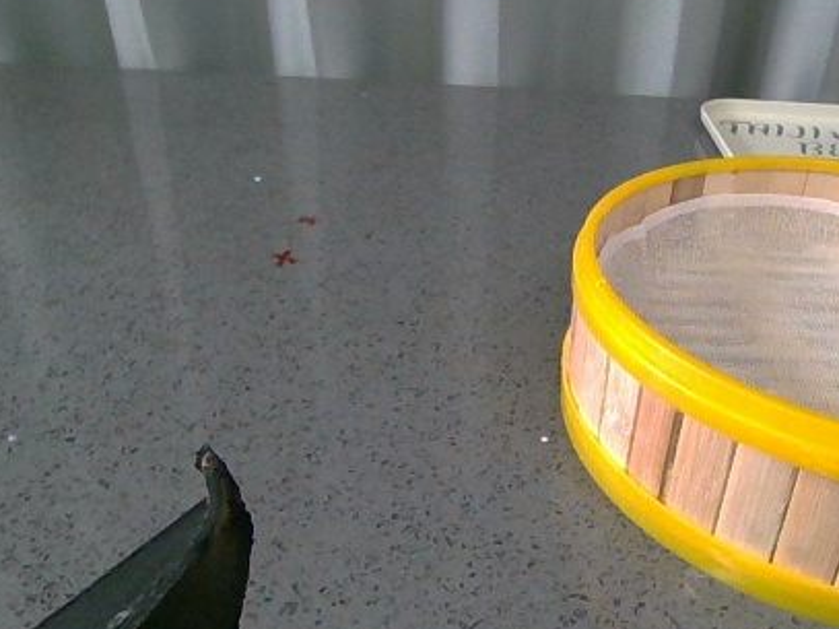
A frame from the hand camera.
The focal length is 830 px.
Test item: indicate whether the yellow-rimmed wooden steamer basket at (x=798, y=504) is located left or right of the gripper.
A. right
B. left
A
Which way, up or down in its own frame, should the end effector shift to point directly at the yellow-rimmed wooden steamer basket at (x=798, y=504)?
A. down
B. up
A
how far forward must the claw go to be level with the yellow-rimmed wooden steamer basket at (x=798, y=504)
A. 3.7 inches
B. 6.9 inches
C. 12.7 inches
A
